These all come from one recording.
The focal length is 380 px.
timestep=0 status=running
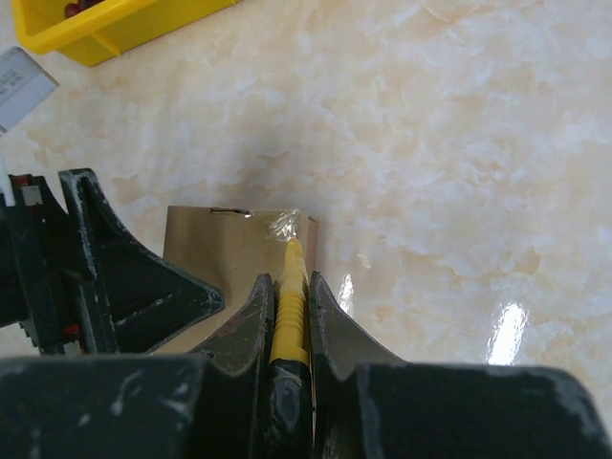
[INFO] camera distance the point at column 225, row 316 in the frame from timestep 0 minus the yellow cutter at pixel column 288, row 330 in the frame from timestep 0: 0.153 m
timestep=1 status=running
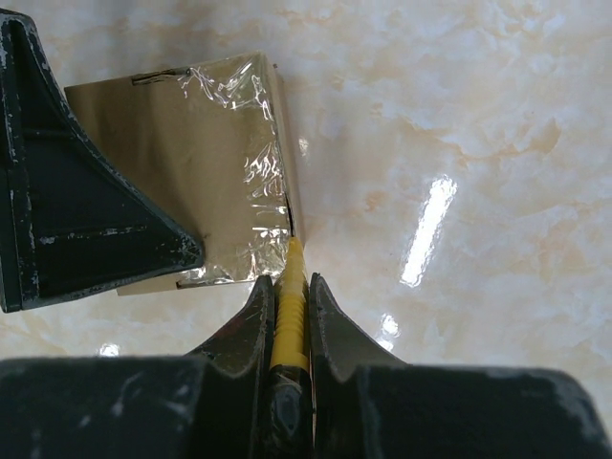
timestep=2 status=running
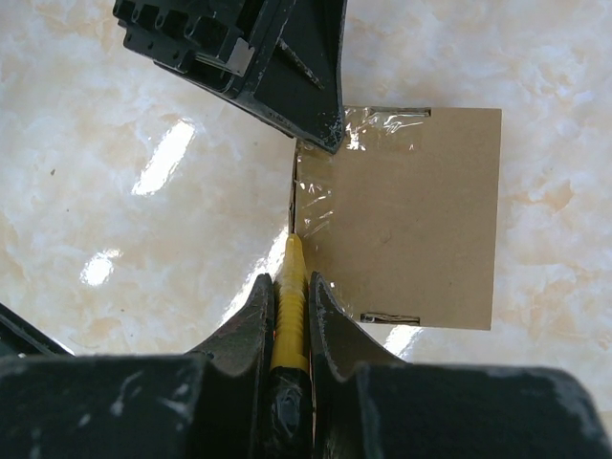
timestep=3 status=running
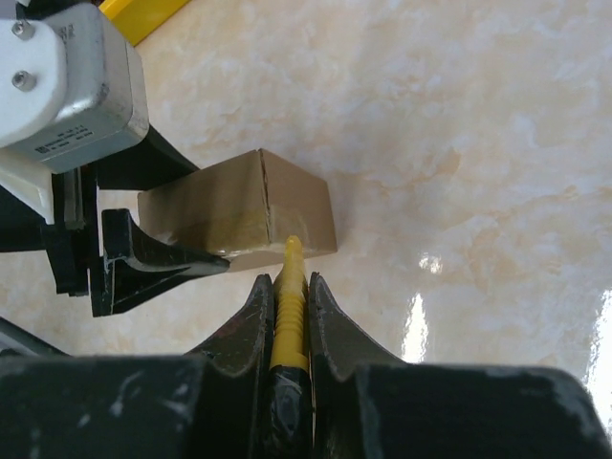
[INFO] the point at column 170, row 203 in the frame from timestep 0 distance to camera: 0.344 m
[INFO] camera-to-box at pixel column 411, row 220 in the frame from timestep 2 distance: 0.188 m
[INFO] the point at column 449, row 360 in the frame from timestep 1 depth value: 0.270 m
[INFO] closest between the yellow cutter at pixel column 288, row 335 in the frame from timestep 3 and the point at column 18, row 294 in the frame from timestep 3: The yellow cutter at pixel column 288, row 335 in the frame from timestep 3
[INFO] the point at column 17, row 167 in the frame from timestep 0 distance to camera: 0.391 m
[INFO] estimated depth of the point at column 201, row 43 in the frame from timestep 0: 0.354 m
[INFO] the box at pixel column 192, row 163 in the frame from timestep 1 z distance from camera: 0.187 m
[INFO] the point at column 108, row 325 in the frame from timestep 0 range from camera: 0.176 m
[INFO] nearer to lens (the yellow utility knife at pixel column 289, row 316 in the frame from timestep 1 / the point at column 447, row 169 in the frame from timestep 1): The yellow utility knife at pixel column 289, row 316 in the frame from timestep 1
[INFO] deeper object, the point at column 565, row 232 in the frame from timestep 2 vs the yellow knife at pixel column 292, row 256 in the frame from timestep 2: The point at column 565, row 232 in the frame from timestep 2
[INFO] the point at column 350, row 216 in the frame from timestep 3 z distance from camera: 0.307 m
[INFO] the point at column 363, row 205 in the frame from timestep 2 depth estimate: 0.190 m
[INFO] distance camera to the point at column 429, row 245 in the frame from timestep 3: 0.277 m
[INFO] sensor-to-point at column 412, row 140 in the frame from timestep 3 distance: 0.290 m
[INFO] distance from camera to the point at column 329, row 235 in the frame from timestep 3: 0.300 m
